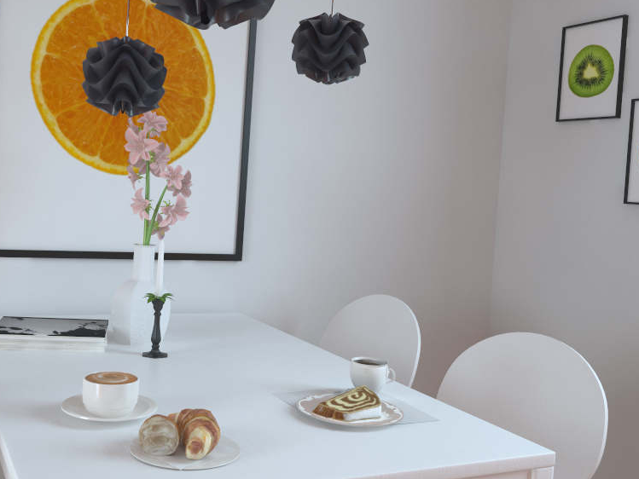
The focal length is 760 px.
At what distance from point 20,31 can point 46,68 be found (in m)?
0.12

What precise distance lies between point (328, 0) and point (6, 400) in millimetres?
1694

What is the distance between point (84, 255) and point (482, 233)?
1488 millimetres

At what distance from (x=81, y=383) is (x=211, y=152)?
3.38 ft

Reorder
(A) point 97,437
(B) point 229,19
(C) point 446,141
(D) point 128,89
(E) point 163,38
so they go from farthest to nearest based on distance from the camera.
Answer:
(C) point 446,141 → (E) point 163,38 → (B) point 229,19 → (D) point 128,89 → (A) point 97,437

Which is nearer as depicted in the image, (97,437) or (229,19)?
(97,437)

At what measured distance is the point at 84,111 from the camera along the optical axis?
2099mm

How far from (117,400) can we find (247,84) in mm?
1346

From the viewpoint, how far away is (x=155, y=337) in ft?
5.59

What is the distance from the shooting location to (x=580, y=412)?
1.69 meters

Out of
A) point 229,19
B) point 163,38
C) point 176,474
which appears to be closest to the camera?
point 176,474

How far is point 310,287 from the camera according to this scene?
8.33 feet

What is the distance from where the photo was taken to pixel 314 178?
251cm

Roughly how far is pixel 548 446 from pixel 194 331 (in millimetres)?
911

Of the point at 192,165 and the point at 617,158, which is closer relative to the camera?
the point at 192,165

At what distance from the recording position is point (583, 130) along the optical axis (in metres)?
2.58

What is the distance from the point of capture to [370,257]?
265 centimetres

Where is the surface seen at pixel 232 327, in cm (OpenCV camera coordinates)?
(-24, 25, 212)

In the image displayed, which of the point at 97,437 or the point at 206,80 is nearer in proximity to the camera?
the point at 97,437

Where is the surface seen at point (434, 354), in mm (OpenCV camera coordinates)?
(416, 416, 2824)

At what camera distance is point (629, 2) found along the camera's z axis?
7.97 feet

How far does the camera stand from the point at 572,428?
66.5 inches

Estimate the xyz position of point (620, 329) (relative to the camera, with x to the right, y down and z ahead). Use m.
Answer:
(0.93, 0.28, 2.45)
